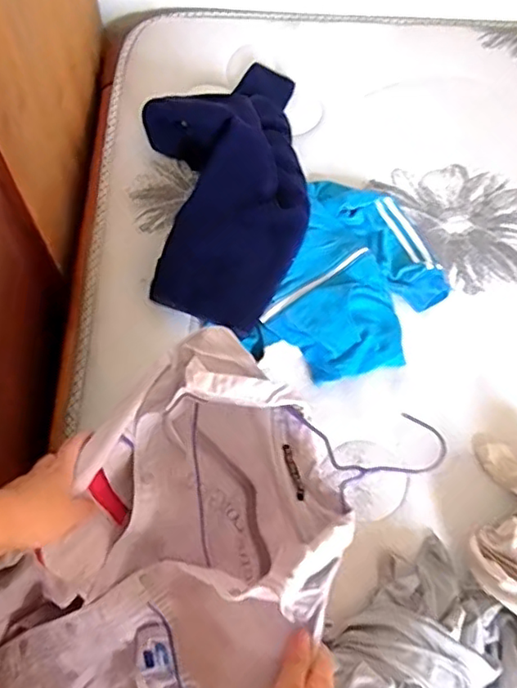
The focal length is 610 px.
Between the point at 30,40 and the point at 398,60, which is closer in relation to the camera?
the point at 30,40

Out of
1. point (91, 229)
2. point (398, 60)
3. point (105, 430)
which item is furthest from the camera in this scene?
point (398, 60)

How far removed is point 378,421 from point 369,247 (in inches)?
10.50

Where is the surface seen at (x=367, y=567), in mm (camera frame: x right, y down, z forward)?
(137, 279, 807)

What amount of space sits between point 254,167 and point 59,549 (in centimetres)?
60.1

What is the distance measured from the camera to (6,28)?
0.665 m

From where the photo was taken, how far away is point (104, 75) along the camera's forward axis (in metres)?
1.075

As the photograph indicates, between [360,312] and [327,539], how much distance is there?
42.0 cm

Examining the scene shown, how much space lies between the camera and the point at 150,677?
592 millimetres

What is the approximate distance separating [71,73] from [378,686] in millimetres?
926

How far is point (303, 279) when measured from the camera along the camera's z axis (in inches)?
35.88

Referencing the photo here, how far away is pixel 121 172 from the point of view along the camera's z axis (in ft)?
3.239

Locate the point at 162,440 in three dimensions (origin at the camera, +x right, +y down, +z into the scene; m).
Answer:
(-0.098, 0.096, 0.628)

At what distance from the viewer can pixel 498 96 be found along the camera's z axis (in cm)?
109.0

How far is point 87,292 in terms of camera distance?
3.069ft

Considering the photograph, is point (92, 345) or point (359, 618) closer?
point (359, 618)

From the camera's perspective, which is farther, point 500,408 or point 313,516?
point 500,408

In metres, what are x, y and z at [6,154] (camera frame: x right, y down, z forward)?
(-0.318, -0.241, 0.743)

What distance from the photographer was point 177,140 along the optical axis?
984 millimetres

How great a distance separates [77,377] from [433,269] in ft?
1.846

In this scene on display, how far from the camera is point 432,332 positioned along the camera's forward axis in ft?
3.070

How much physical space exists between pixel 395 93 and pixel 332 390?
1.869 feet

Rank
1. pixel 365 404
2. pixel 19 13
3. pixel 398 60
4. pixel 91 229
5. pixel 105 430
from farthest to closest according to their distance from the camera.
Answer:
pixel 398 60 > pixel 91 229 > pixel 365 404 > pixel 19 13 > pixel 105 430
